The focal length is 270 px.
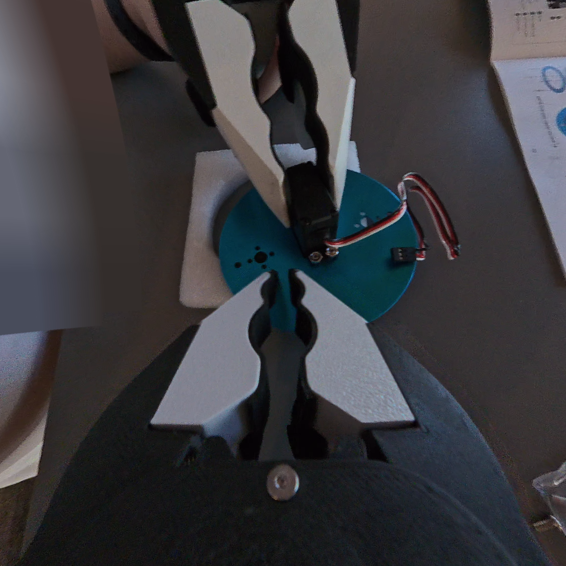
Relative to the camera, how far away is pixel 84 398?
0.15 metres

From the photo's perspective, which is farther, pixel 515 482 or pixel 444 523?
pixel 515 482

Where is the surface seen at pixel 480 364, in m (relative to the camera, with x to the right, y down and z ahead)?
(0.108, 0.045, 0.142)

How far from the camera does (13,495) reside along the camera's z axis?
1083 millimetres

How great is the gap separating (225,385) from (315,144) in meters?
0.13

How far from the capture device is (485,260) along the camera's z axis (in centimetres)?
16.7

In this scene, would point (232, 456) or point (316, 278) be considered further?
point (316, 278)

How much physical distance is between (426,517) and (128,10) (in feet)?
1.00

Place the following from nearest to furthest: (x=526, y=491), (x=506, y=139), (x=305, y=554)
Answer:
(x=305, y=554) → (x=526, y=491) → (x=506, y=139)

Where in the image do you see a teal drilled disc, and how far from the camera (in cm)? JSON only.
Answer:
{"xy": [357, 281], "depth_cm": 15.2}

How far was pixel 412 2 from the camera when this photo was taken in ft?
0.93

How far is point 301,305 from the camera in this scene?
10.5 cm

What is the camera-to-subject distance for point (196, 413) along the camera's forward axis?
0.07 meters

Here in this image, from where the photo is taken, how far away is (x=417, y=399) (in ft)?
0.22

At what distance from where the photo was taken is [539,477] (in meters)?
0.12

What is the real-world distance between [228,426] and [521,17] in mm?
384

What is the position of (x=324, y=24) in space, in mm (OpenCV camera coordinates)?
(19, -120, 132)

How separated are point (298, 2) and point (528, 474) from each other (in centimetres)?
24.5
